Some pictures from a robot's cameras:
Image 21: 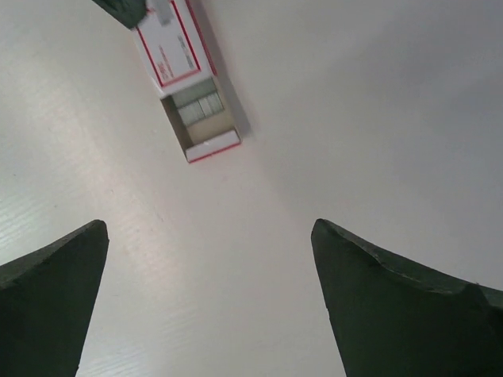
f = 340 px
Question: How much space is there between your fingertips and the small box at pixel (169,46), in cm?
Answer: 11.5

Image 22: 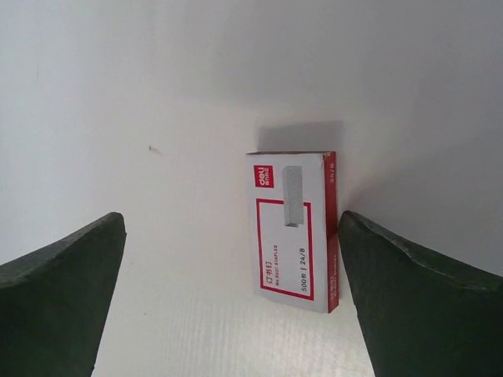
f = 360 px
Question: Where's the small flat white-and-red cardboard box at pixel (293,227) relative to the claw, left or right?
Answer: right

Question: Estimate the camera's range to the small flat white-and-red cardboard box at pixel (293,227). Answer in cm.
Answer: 15.3

